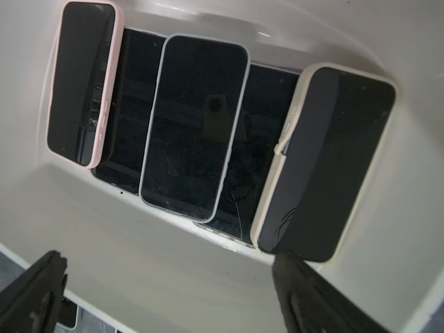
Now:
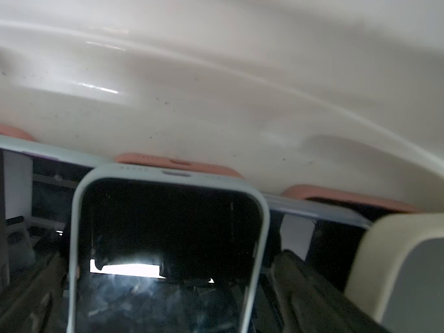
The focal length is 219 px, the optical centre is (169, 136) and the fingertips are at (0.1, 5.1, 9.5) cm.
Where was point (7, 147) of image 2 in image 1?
[135, 29]
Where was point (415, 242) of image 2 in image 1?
[316, 69]
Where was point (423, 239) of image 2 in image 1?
[320, 67]
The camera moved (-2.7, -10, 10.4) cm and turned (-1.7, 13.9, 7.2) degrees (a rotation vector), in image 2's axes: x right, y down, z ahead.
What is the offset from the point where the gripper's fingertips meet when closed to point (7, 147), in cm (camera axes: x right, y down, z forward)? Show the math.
Match in image 1: (135, 29)
Lens distortion: small, but non-square pixels can throw off triangulation
Depth by eye ~ 9.0 cm
Right of the camera = (x - centre x) * depth / focal length = (7 - 169) * 9.0 / 219 = -6.7 cm
Down from the camera = (y - centre y) * depth / focal length = (147 - 136) * 9.0 / 219 = 0.5 cm
Offset = (right, down, depth) - fingertips = (-6.7, 0.5, 9.0) - (0.1, 5.1, 9.5) = (-6.8, -4.6, -0.5) cm
If I closed now, would that point be between the fingertips? no
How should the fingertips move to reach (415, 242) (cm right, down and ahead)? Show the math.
Match in image 1: (316, 69)
Lens distortion: small
With the camera's turn undone = (316, 69) rotated by (1.7, -13.9, -7.2) degrees = (241, 57)
Disparity in y = 57 - 242 = -185 px
Pixels from centre = 57 - 136 = -79 px
Depth = (focal length * move down - pixels from centre * move ahead) / disparity = (219 * (-10) - (-79) * 10.4) / (-185) = (-2190 - (-821.6)) / (-185) = -1368.4 / (-185) = 7.4 cm
Right of the camera ~ 8.3 cm
Down from the camera ~ 3.3 cm
Offset = (right, down, depth) - fingertips = (8.3, 3.3, 7.4) - (0.1, 5.1, 9.5) = (8.2, -1.8, -2.1) cm
If I closed now, would that point be between the fingertips? no
